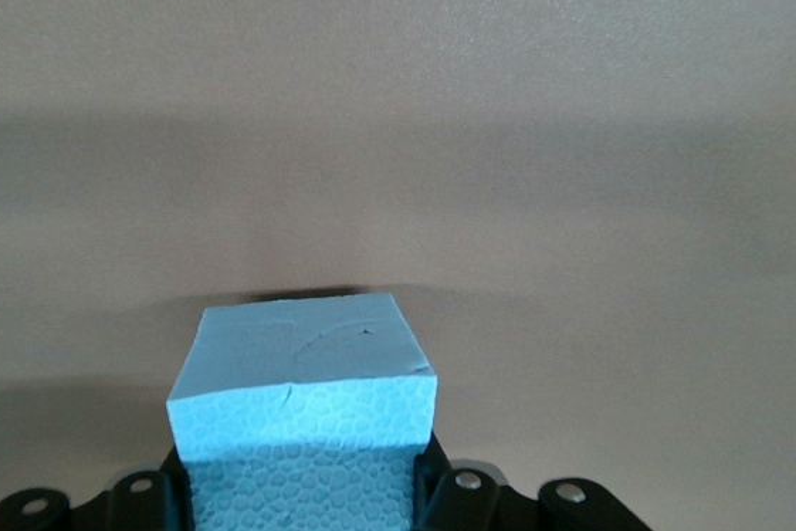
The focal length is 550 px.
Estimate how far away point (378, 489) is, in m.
0.125
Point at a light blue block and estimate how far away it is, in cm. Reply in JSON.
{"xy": [301, 405], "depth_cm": 11.9}
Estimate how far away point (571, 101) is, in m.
0.184
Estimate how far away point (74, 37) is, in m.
0.165
